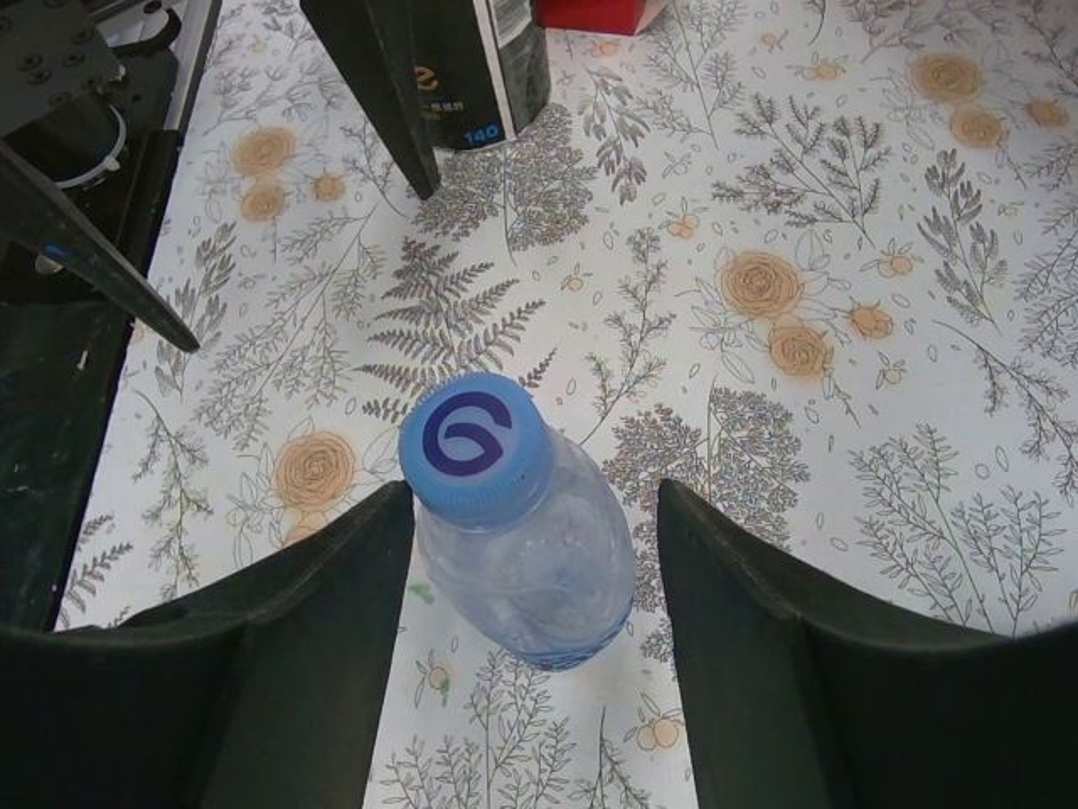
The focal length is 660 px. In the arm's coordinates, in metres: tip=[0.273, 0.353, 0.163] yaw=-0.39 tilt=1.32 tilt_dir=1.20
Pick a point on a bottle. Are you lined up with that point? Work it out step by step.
Bottle: pixel (522, 530)
Going straight down, the gripper lands at: (533, 497)
Offset right in the image ≈ -0.003 m
Offset up in the image ≈ -0.005 m
Image right, in the arm's axes = (cos(yaw), sin(yaw)) = (cos(-0.39), sin(-0.39)) = (0.925, -0.380)
Image up, in the arm's axes = (-sin(yaw), cos(yaw)) = (0.380, 0.925)
Move = offset right × image right + offset up × image up = -0.003 × (0.925, -0.380) + (-0.005) × (0.380, 0.925) = (-0.005, -0.003) m
Goal = tip + move = (0.273, 0.353) + (-0.005, -0.003) = (0.268, 0.350) m
Length of the move = √((-0.005)² + (-0.003)²) = 0.006 m
Lined up (within 0.02 m)? 0.006 < 0.02, so yes
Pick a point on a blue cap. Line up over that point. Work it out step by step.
Blue cap: pixel (477, 450)
Going straight down, the gripper lands at: (533, 497)
Offset right in the image ≈ -0.010 m
Offset up in the image ≈ 0.003 m
Image right, in the arm's axes = (cos(yaw), sin(yaw)) = (cos(-0.39), sin(-0.39)) = (0.925, -0.380)
Image up, in the arm's axes = (-sin(yaw), cos(yaw)) = (0.380, 0.925)
Move = offset right × image right + offset up × image up = -0.010 × (0.925, -0.380) + 0.003 × (0.380, 0.925) = (-0.008, 0.007) m
Goal = tip + move = (0.273, 0.353) + (-0.008, 0.007) = (0.265, 0.360) m
Length of the move = √((-0.008)² + 0.007²) = 0.011 m
Lined up to begin with (within 0.02 m)? 0.011 < 0.02, so yes
